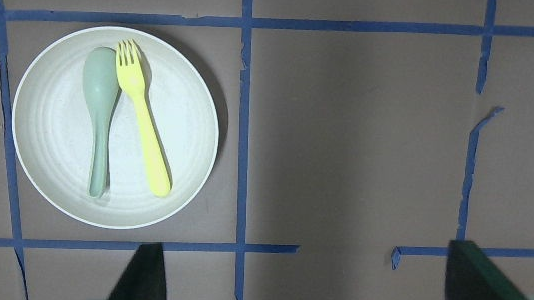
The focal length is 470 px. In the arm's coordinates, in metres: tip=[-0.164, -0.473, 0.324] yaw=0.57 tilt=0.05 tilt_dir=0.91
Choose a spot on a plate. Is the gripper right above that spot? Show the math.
Plate: pixel (52, 121)
Going straight down, the gripper lands at: (275, 117)
Offset right in the image ≈ -0.226 m
Offset up in the image ≈ 0.000 m
Image right, in the arm's axes = (cos(yaw), sin(yaw)) = (cos(0.57), sin(0.57)) = (0.842, 0.540)
Image up, in the arm's axes = (-sin(yaw), cos(yaw)) = (-0.540, 0.842)
Move = offset right × image right + offset up × image up = -0.226 × (0.842, 0.540) + 0.000 × (-0.540, 0.842) = (-0.190, -0.122) m
Goal = tip + move = (-0.164, -0.473) + (-0.190, -0.122) = (-0.354, -0.595) m
Length of the move = √((-0.190)² + (-0.122)²) = 0.226 m
Lined up (within 0.02 m)? 0.226 ≥ 0.02, so no
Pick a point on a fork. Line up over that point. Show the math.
Fork: pixel (127, 53)
Going straight down, the gripper lands at: (275, 117)
Offset right in the image ≈ -0.140 m
Offset up in the image ≈ 0.066 m
Image right, in the arm's axes = (cos(yaw), sin(yaw)) = (cos(0.57), sin(0.57)) = (0.842, 0.540)
Image up, in the arm's axes = (-sin(yaw), cos(yaw)) = (-0.540, 0.842)
Move = offset right × image right + offset up × image up = -0.140 × (0.842, 0.540) + 0.066 × (-0.540, 0.842) = (-0.154, -0.020) m
Goal = tip + move = (-0.164, -0.473) + (-0.154, -0.020) = (-0.318, -0.493) m
Length of the move = √((-0.154)² + (-0.020)²) = 0.155 m
Lined up already (within 0.02 m)? 0.155 ≥ 0.02, so no
